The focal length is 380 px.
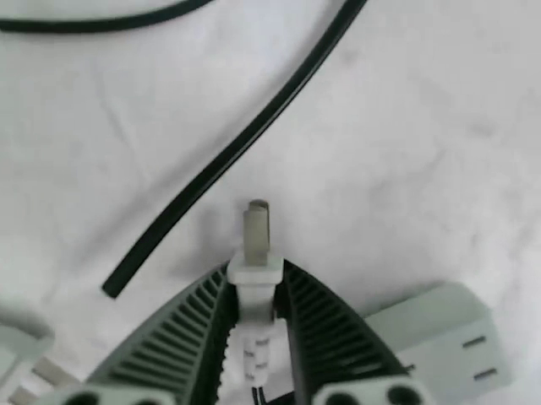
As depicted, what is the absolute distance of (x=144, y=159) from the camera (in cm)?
10.6

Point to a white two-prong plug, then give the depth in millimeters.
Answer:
[255,254], 109 millimeters

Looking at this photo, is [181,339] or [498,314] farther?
[498,314]

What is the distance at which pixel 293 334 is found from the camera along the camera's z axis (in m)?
0.098

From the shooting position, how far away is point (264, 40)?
0.334 ft

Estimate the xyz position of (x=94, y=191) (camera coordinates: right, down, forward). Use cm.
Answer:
(-4.7, -0.2, 10.8)

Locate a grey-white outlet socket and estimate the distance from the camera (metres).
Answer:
(439,338), 0.118 metres

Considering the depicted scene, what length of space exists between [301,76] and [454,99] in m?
0.045

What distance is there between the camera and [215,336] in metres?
0.096

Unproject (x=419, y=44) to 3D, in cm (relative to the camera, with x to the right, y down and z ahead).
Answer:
(4.3, -4.2, 10.5)

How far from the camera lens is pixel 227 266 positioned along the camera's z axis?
110 millimetres

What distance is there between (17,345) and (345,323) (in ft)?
0.324

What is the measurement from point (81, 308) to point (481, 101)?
134mm

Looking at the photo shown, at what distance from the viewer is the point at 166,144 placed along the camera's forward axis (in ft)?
0.347

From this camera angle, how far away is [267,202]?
114mm

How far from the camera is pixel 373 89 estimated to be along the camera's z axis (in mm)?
107

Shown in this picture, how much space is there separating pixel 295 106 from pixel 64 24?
0.204 ft
